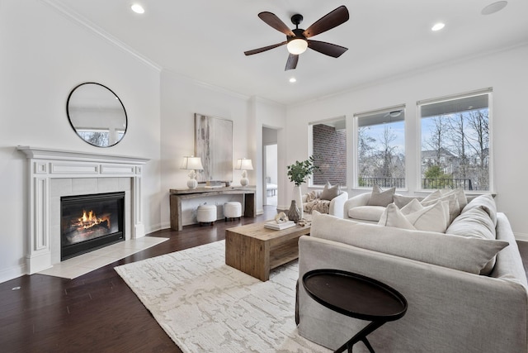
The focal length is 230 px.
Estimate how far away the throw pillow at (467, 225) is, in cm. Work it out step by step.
Endpoints: (446, 230), (495, 236)
Physical size ≈ 31.5 cm
Apparent size = √((495 - 446)² + (236 - 230)²) = 49 px
Distance = focal length × physical size / apparent size = 230 × 31.5 / 49 = 147.9 cm
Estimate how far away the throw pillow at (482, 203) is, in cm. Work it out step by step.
Endpoints: (461, 211), (496, 211)
Physical size ≈ 33.3 cm
Apparent size = 496 - 461 = 35 px
Distance = focal length × physical size / apparent size = 230 × 33.3 / 35 = 218.8 cm
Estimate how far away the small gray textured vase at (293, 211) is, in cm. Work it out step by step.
Endpoints: (293, 199), (295, 223)
Physical size ≈ 30.6 cm
Apparent size = √((295 - 293)² + (223 - 199)²) = 24 px
Distance = focal length × physical size / apparent size = 230 × 30.6 / 24 = 293.2 cm
